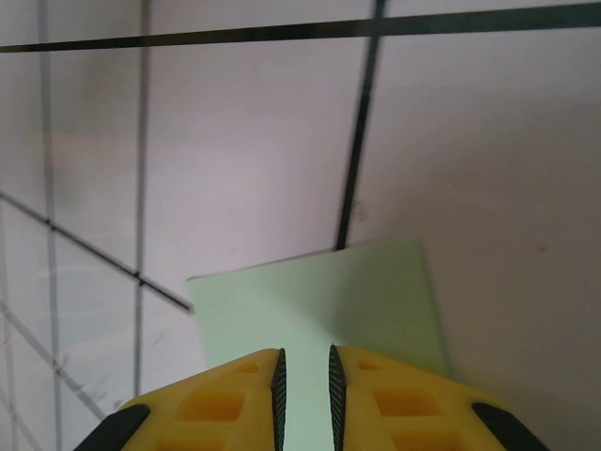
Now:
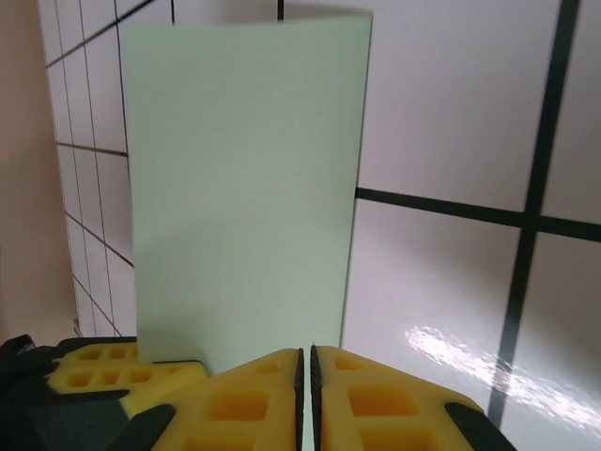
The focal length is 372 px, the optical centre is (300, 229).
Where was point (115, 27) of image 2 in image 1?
[41, 55]
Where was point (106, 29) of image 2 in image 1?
[24, 50]
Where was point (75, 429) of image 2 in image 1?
out of view
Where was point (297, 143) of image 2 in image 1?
hidden
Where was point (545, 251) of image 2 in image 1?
out of view
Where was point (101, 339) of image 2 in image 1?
moved
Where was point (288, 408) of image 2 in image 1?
on the gripper
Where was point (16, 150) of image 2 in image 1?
out of view
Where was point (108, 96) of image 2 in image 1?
[23, 137]
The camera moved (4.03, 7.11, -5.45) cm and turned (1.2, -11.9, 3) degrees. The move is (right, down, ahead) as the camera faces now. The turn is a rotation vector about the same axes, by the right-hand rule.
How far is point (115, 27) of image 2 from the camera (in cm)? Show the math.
Match in image 1: (41, 55)
Lens distortion: small
Corrected for the turn = (41, 55) rotated by (-1.2, 11.9, -3) degrees = (137, 93)
Parallax in y = 93 − 27 = 66 px
Pixels from centre = 93 − 229 = -136 px
Depth = (focal length × move down − pixels from centre × move ahead) ÷ parallax = (372 × 7.11 − (-136) × (-5.45)) ÷ 66 = (2644.92 − 741.2) ÷ 66 = 1903.72 ÷ 66 = 28.8 cm
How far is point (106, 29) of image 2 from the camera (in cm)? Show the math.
Match in image 1: (24, 50)
Lens distortion: small
Corrected for the turn = (24, 50) rotated by (-1.2, 11.9, -3) degrees = (124, 91)
Parallax in y = 91 − 29 = 62 px
Pixels from centre = 91 − 229 = -138 px
Depth = (focal length × move down − pixels from centre × move ahead) ÷ parallax = (372 × 7.11 − (-138) × (-5.45)) ÷ 62 = (2644.92 − 752.1) ÷ 62 = 1892.82 ÷ 62 = 30.5 cm
